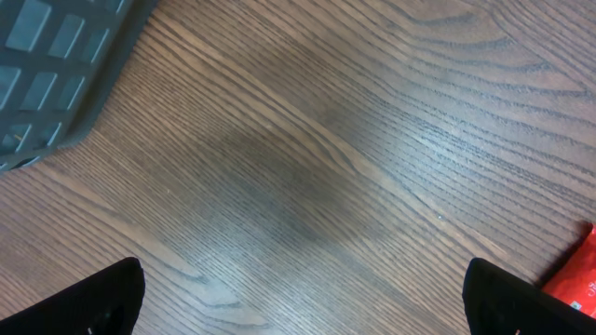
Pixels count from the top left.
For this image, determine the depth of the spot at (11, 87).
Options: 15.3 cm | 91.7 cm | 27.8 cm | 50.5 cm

15.3 cm

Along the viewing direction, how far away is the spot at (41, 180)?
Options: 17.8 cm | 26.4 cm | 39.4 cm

26.4 cm

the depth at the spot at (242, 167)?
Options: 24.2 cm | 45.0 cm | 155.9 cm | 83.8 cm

24.2 cm

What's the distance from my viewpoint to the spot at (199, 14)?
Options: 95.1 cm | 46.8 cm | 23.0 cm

23.0 cm

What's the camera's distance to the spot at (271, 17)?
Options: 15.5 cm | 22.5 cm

22.5 cm

